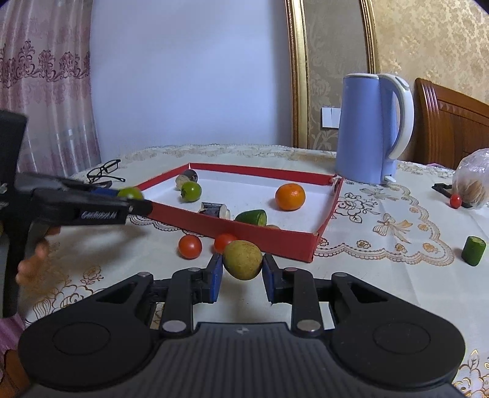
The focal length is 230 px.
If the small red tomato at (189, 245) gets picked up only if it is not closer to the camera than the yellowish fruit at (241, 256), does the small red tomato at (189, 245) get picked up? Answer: yes
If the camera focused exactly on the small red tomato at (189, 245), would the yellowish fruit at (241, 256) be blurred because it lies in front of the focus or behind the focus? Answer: in front of the focus
